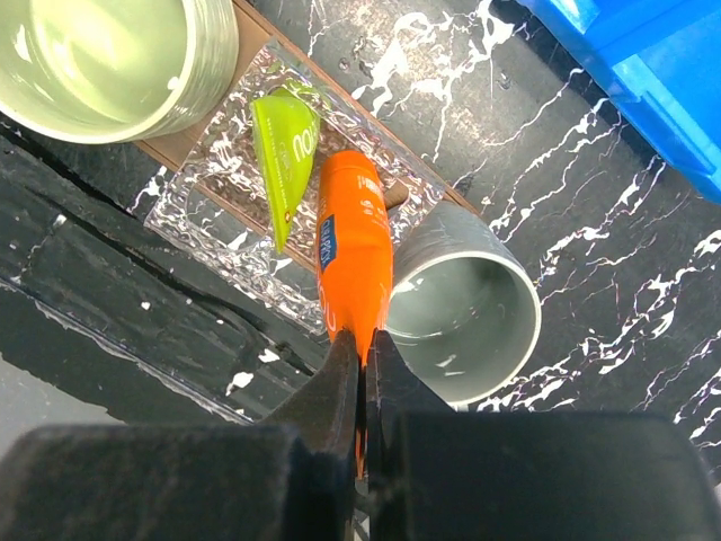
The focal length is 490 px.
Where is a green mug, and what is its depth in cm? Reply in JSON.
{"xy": [100, 70], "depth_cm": 25.0}
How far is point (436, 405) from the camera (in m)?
0.086
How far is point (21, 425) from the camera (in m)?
0.368
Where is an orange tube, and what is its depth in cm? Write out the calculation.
Pixel: (355, 248)
Endpoints: (316, 258), (392, 258)
Apparent size = 392 - 316 = 76 px
True size ~ 2.6 cm
Distance from the camera = focal length * true size / apparent size = 490 * 2.6 / 76 = 16.8 cm
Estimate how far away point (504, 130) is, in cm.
32.8
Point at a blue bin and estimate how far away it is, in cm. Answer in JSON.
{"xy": [720, 72], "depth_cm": 32.9}
